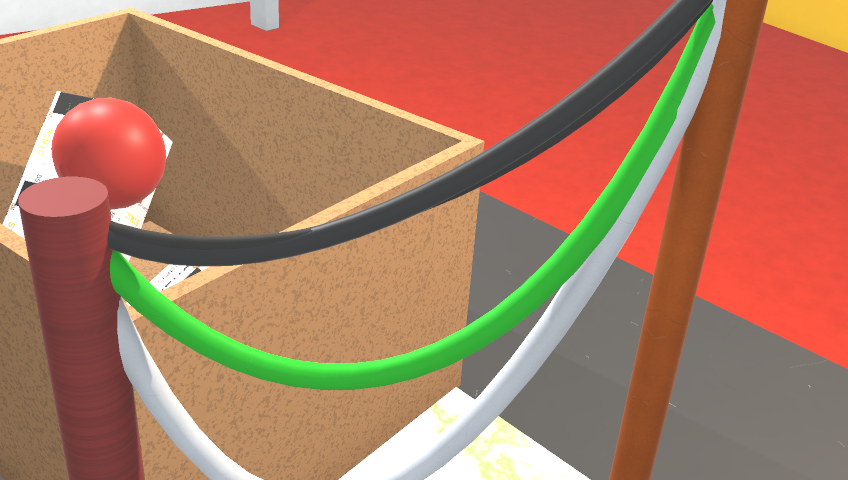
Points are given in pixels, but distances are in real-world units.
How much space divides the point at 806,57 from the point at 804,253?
67.65 inches

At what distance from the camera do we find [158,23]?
842 mm

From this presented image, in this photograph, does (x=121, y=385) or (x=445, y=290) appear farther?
(x=445, y=290)

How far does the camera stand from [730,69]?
0.296 meters

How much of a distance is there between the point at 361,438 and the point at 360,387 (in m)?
0.344

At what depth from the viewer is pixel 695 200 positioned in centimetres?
32.0

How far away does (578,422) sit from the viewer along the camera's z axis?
2.466 ft

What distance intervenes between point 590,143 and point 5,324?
2.719 meters

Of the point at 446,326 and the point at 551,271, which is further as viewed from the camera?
the point at 446,326

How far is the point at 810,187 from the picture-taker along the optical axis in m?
2.948

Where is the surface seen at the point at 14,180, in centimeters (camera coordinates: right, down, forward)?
(-35.8, -5.2, 83.3)

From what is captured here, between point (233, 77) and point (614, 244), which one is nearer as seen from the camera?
point (614, 244)

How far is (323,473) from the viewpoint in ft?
2.172

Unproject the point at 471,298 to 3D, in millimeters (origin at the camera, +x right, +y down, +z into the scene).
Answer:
(44, 55, 892)

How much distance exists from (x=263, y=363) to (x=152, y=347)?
0.159m

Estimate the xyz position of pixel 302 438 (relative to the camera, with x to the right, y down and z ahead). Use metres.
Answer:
(-0.080, 0.130, 0.625)

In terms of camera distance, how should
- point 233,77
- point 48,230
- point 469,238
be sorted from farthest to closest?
point 233,77, point 469,238, point 48,230

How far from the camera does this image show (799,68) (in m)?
3.882

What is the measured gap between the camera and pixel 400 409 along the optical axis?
717 millimetres

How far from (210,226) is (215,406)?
391mm

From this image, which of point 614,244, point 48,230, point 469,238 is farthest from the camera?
point 469,238

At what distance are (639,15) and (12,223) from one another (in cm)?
401.0

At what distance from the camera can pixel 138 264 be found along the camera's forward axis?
0.903 m
